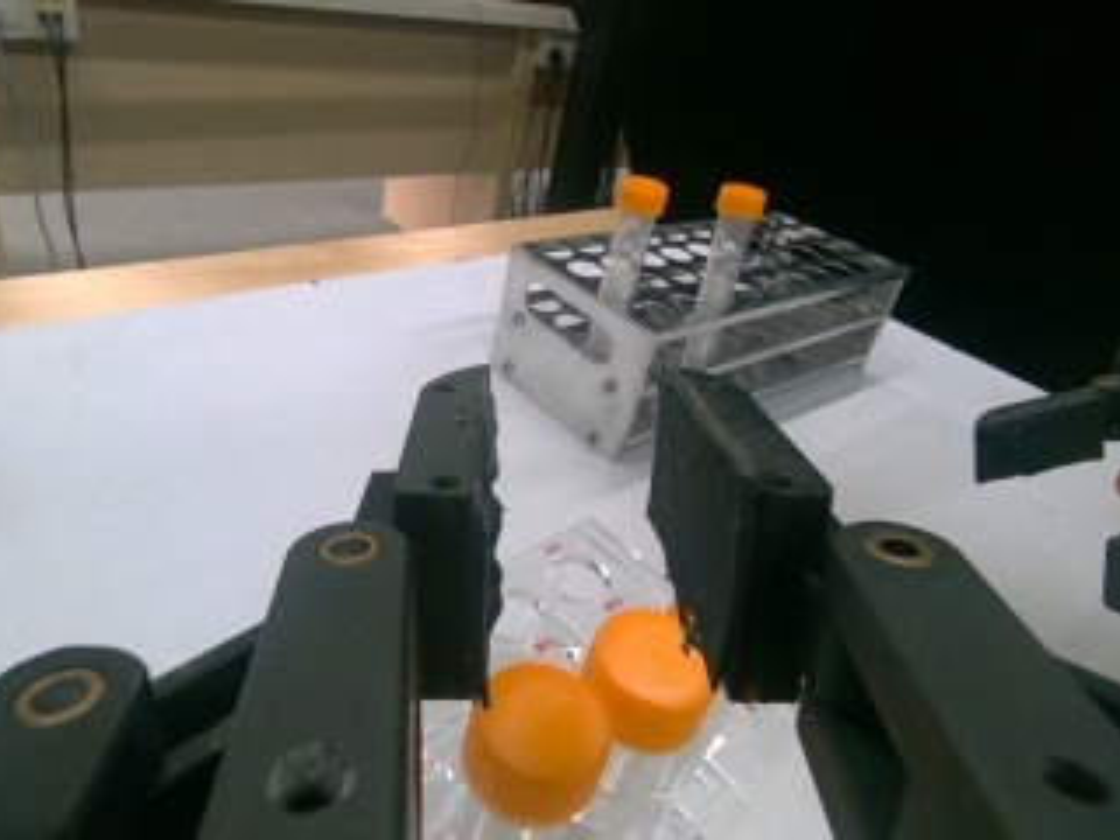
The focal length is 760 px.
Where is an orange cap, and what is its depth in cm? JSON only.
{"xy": [537, 750], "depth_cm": 10.4}
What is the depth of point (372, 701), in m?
0.053
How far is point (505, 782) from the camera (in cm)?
10.2
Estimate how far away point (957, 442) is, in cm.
44.7
